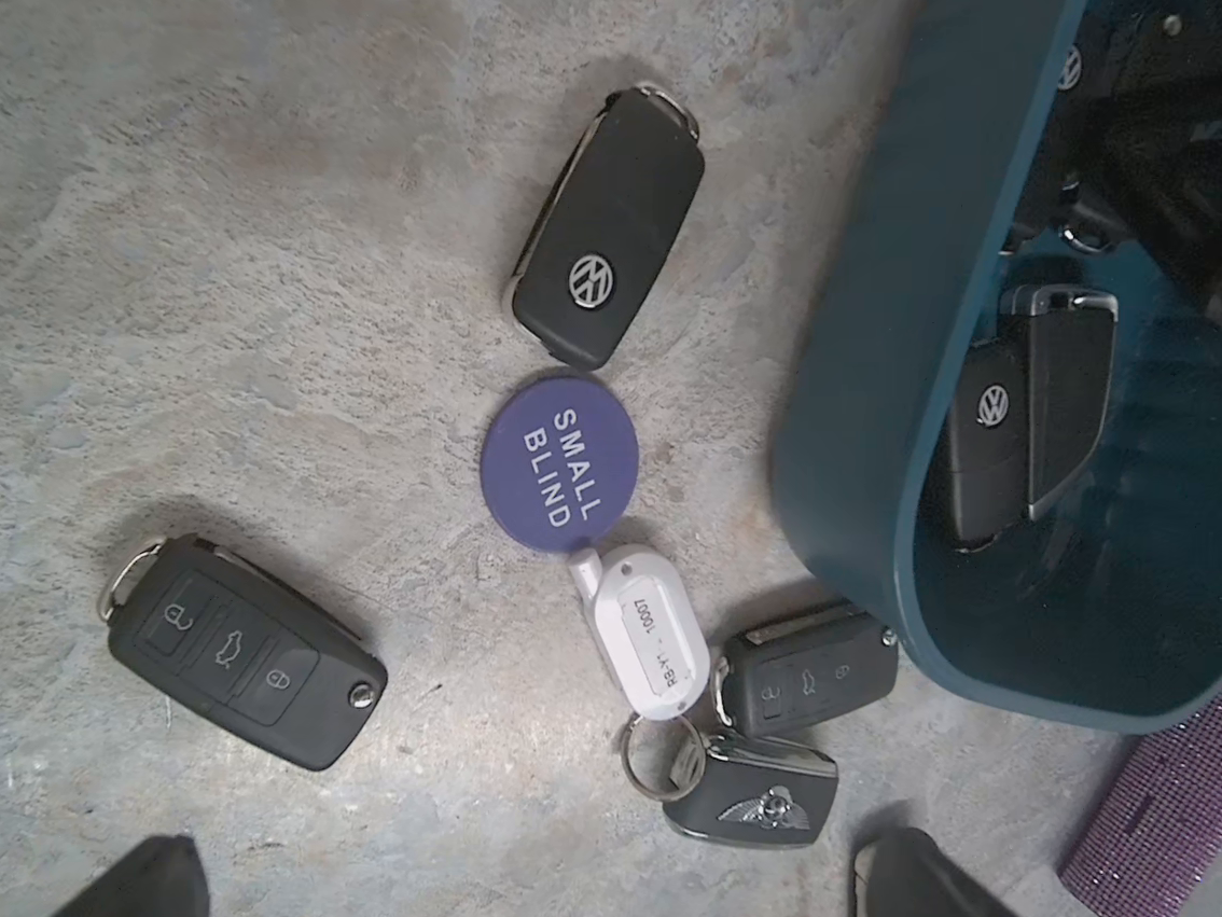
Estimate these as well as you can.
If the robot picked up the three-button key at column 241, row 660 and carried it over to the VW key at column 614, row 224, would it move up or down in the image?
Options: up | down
up
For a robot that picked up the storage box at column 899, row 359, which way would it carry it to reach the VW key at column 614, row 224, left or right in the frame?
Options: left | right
left
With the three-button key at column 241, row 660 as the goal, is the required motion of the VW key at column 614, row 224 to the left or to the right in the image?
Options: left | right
left
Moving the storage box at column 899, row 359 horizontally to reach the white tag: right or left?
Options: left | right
left
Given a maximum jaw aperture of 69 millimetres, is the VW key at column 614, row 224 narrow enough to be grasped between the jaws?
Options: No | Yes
Yes
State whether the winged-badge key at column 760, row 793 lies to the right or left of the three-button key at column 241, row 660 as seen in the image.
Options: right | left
right
